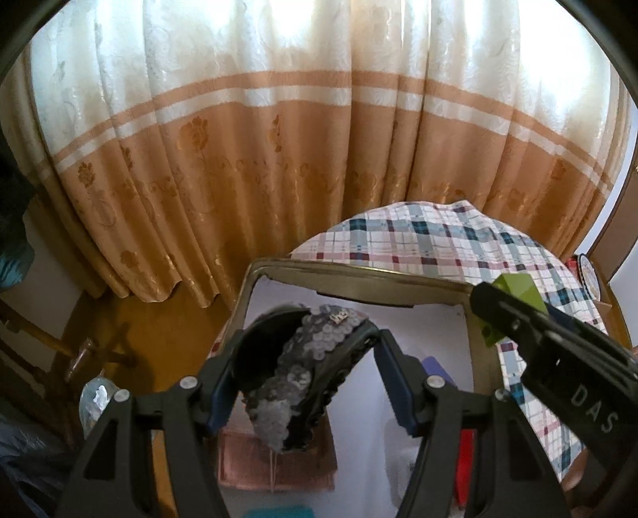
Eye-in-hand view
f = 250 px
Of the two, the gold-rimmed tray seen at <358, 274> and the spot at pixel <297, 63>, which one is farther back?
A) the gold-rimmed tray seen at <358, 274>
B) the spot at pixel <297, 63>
B) the spot at pixel <297, 63>
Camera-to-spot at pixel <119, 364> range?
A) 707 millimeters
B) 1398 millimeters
A) 707 millimeters
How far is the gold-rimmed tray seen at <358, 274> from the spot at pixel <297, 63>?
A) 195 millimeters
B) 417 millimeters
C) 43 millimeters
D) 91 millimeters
B) 417 millimeters
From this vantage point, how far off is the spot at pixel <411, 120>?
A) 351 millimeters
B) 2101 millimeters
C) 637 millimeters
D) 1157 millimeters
A) 351 millimeters
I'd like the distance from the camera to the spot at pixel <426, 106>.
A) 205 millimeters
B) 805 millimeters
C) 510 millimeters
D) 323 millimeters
D) 323 millimeters
